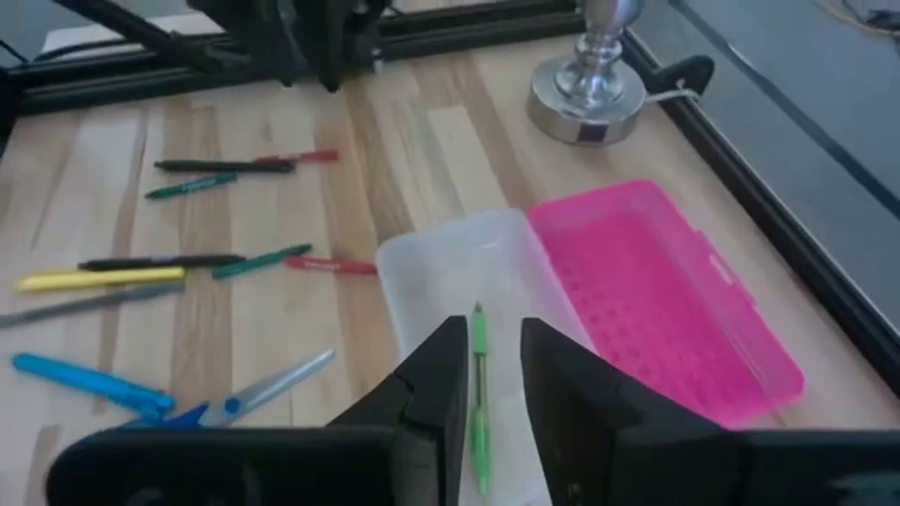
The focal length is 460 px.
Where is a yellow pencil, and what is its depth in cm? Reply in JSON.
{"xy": [51, 280], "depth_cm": 38.4}
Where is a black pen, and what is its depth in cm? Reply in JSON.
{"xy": [194, 260], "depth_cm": 40.1}
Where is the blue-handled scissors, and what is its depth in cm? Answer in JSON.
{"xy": [217, 413], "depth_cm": 32.9}
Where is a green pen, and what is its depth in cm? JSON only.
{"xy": [204, 183], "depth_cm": 45.8}
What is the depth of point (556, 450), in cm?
8.2
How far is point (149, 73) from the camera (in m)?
0.538
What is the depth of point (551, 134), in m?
0.502
